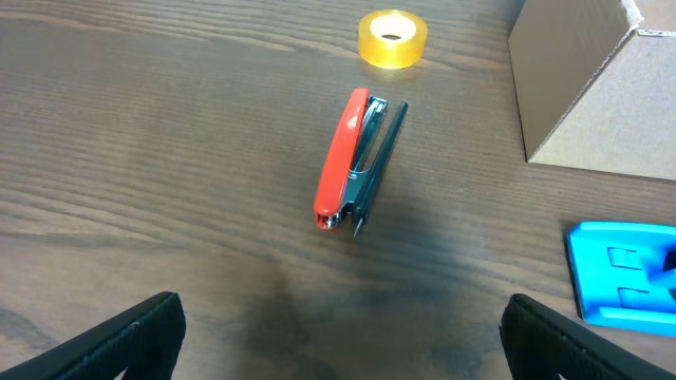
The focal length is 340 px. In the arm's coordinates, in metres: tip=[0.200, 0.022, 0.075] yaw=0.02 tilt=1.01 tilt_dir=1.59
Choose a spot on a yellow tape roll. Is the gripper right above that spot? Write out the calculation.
Yellow tape roll: pixel (393, 30)
Where the gripper would land: (337, 351)
Offset right in the image: about 0.042 m
Offset up in the image: about 0.239 m
Image right, in the arm's axes = (cos(yaw), sin(yaw)) = (cos(0.02), sin(0.02)) = (1.000, 0.020)
Image up, in the arm's axes = (-sin(yaw), cos(yaw)) = (-0.020, 1.000)
Move = offset right * image right + offset up * image up = 0.042 * (1.000, 0.020) + 0.239 * (-0.020, 1.000) = (0.037, 0.240) m
Goal = tip + move = (0.200, 0.022) + (0.037, 0.240) = (0.237, 0.262) m
Distance to move = sqrt(0.037^2 + 0.240^2) = 0.243 m
Lined up (within 0.02 m)? 0.243 >= 0.02, so no
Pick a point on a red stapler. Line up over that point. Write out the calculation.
Red stapler: pixel (349, 188)
Where the gripper would land: (337, 351)
Offset right in the image: about 0.005 m
Offset up in the image: about 0.083 m
Image right, in the arm's axes = (cos(yaw), sin(yaw)) = (cos(0.02), sin(0.02)) = (1.000, 0.020)
Image up, in the arm's axes = (-sin(yaw), cos(yaw)) = (-0.020, 1.000)
Move = offset right * image right + offset up * image up = 0.005 * (1.000, 0.020) + 0.083 * (-0.020, 1.000) = (0.003, 0.083) m
Goal = tip + move = (0.200, 0.022) + (0.003, 0.083) = (0.203, 0.105) m
Distance to move = sqrt(0.003^2 + 0.083^2) = 0.083 m
Already lined up (within 0.02 m)? 0.083 >= 0.02, so no
